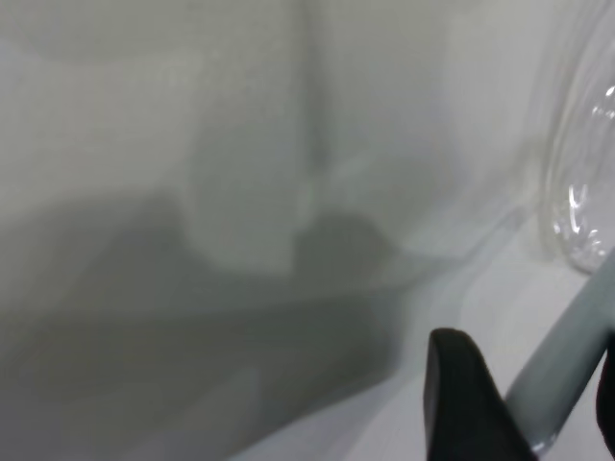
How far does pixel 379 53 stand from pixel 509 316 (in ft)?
0.39

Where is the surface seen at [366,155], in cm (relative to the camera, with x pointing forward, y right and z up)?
(11.8, 1.1, 1.7)

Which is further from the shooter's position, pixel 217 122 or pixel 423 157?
pixel 423 157

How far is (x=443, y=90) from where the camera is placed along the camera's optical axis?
5.05 inches

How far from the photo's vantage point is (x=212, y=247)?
9.8 centimetres

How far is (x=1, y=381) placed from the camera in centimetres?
7.9

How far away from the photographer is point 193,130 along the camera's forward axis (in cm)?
8.8

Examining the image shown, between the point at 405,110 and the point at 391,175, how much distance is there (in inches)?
0.54

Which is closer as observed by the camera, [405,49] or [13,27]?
[13,27]

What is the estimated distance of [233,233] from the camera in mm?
100

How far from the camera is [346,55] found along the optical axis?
10.5 centimetres

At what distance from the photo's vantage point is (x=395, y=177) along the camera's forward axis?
12.7cm

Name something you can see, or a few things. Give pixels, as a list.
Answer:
- handle [567,365]
- lid [581,211]

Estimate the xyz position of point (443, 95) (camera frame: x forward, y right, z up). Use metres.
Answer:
(0.129, 0.028, 0.031)

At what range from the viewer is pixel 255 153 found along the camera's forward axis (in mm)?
97

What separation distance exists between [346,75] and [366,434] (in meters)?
0.10

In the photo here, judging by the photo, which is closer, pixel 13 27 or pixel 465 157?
pixel 13 27
